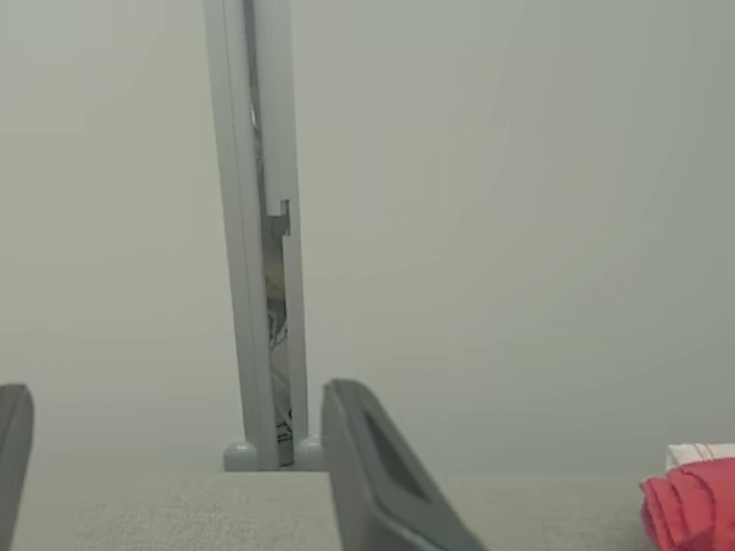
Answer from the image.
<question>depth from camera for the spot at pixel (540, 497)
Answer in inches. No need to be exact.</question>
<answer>Roughly 17 inches</answer>
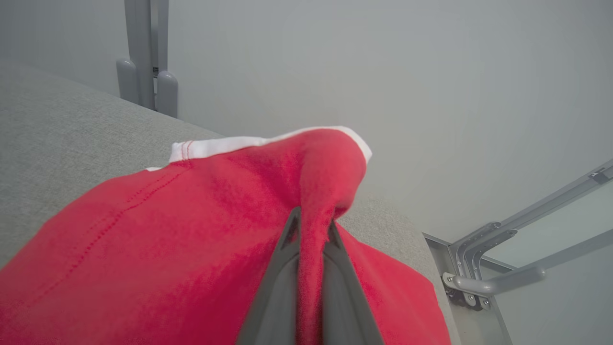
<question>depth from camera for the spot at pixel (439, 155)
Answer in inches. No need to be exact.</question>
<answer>Roughly 21 inches</answer>
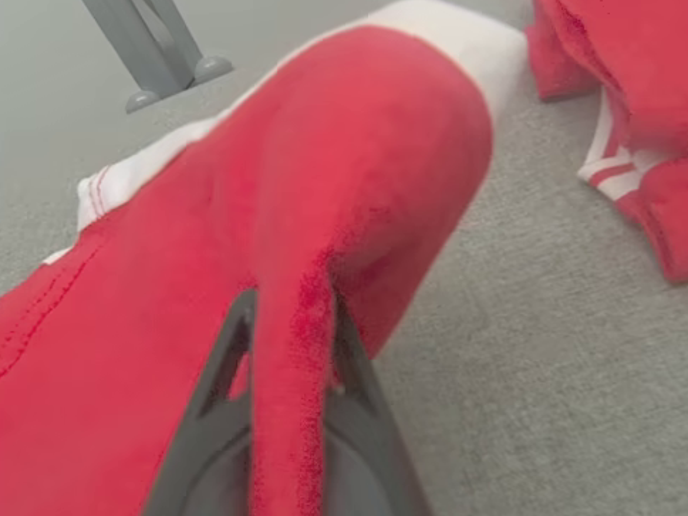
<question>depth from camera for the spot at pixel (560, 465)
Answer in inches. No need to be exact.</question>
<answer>Roughly 6 inches</answer>
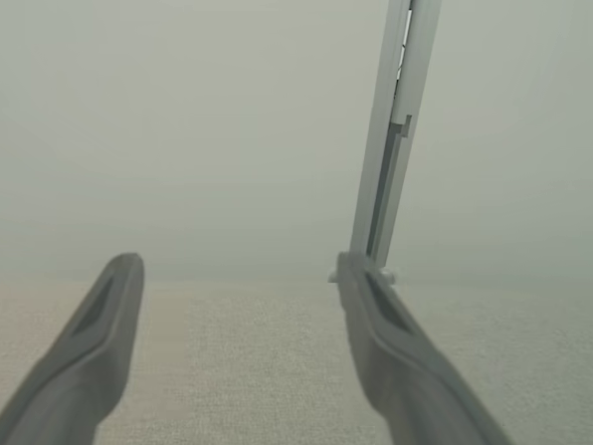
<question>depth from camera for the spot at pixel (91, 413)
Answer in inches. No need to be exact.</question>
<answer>Roughly 3 inches</answer>
